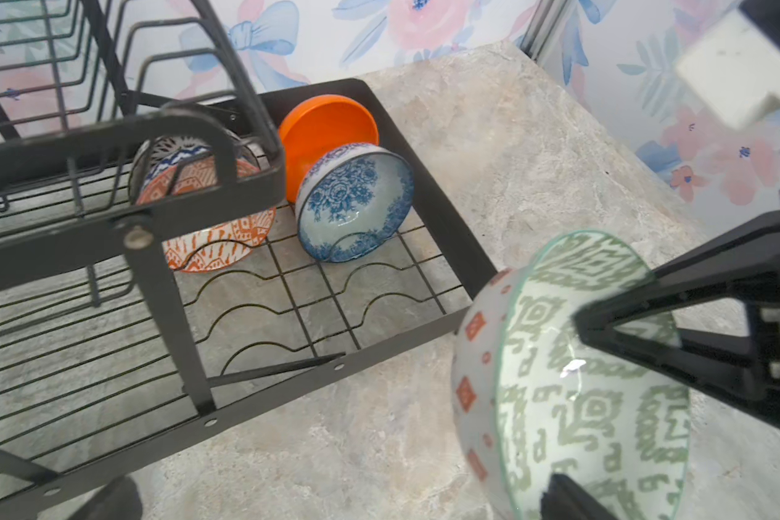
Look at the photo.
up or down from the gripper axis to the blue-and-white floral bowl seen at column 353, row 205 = down
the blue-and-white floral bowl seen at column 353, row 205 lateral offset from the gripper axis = right: 1 centimetre
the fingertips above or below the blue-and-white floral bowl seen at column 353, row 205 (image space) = below
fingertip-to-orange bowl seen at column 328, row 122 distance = 34 centimetres
